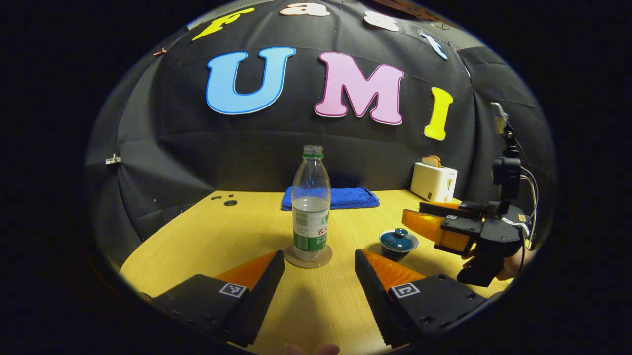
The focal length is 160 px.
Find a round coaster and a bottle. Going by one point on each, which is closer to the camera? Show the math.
Round coaster: pixel (303, 264), depth ~ 25.3 cm
Bottle: pixel (310, 186), depth ~ 21.6 cm
Depths: 21.6 < 25.3
Answer: bottle
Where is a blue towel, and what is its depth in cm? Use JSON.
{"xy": [356, 197], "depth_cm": 53.9}
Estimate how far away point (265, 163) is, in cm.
53.8
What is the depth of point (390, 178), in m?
0.635
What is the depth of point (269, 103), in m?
0.436
